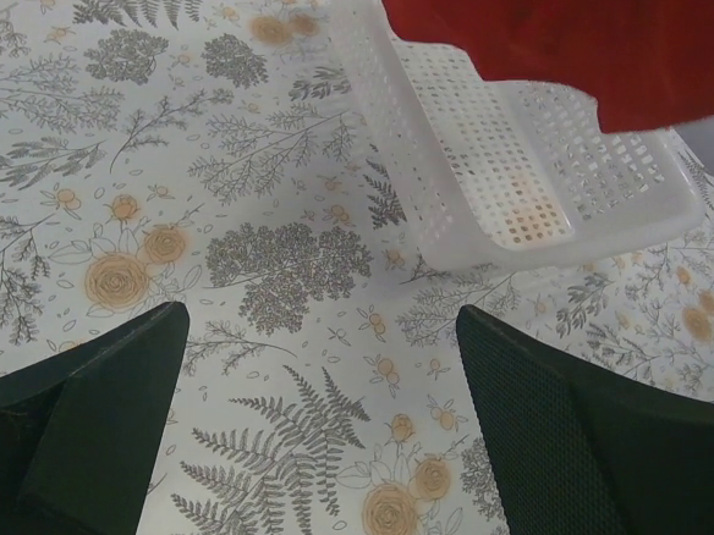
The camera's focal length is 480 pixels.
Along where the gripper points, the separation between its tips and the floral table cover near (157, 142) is 22.1cm.
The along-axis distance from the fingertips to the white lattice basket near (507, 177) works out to 29.5cm.
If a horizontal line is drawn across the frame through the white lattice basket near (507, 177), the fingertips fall below it.
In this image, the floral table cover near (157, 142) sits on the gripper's left.
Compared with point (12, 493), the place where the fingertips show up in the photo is higher.
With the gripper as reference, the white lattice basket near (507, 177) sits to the right.
